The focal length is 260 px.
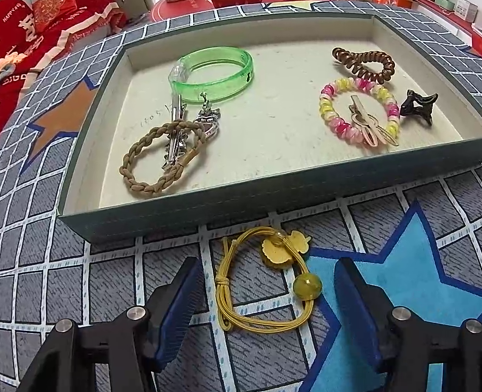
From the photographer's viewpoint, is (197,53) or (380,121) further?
(197,53)

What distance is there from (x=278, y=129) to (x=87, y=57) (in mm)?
362

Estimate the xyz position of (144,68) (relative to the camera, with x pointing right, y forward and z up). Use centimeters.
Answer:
(-10.8, 24.8, 13.6)

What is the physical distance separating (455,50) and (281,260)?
40.3cm

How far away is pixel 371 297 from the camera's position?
8.2 centimetres

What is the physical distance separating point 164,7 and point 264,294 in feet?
3.556

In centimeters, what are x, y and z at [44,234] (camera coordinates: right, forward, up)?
(-14.6, 15.2, -2.8)

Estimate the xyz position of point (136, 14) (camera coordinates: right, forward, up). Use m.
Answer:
(-0.980, 1.803, 1.596)

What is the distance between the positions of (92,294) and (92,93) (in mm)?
224

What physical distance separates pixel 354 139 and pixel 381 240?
0.222 ft

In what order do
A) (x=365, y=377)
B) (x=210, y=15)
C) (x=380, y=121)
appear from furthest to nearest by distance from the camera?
(x=210, y=15)
(x=380, y=121)
(x=365, y=377)

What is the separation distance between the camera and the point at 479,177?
5.27 inches

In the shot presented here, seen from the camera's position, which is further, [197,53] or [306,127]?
[197,53]

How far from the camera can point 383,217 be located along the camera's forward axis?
0.130m

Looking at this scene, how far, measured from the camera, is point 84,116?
8.76 inches

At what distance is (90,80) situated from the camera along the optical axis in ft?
0.878

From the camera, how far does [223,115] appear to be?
0.183 m

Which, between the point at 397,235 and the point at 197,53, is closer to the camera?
the point at 397,235

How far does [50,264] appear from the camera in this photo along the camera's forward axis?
138mm

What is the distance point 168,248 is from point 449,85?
0.808 ft

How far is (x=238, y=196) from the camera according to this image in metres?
0.120

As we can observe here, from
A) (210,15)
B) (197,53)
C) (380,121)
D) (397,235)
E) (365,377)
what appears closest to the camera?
(365,377)

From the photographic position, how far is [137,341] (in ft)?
0.213
